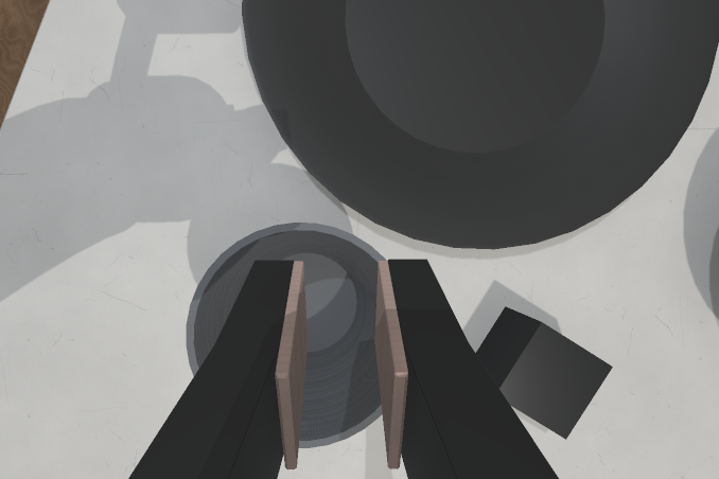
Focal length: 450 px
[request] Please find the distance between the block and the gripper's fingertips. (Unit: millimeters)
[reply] Around 172 mm.
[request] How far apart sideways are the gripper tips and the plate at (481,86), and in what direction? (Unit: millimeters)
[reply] 80 mm right.
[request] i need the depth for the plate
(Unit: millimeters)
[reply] Around 252 mm.
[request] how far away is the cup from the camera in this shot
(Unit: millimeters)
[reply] Around 255 mm.
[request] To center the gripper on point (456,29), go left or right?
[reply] Right.
